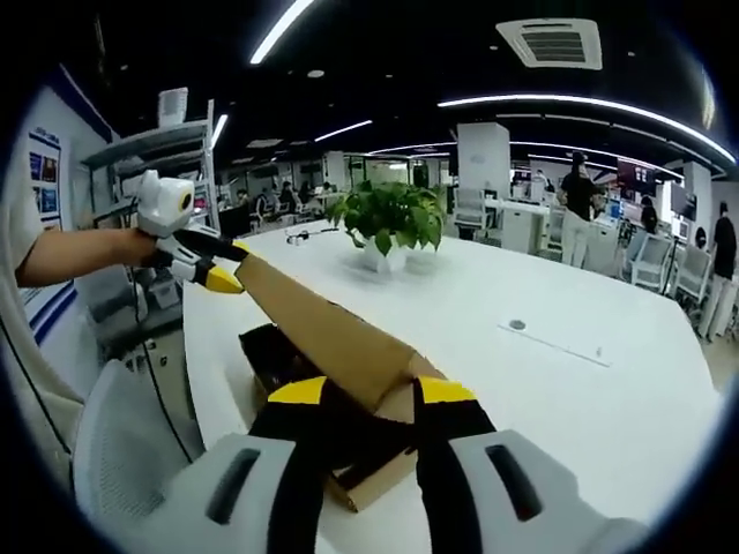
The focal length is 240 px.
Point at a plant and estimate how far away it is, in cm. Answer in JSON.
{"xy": [393, 221], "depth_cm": 68.5}
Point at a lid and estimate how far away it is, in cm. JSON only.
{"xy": [318, 324], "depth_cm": 14.2}
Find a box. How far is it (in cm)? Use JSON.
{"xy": [278, 359], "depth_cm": 37.0}
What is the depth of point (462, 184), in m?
5.230
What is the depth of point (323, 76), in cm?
263.7
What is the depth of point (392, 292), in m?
0.653
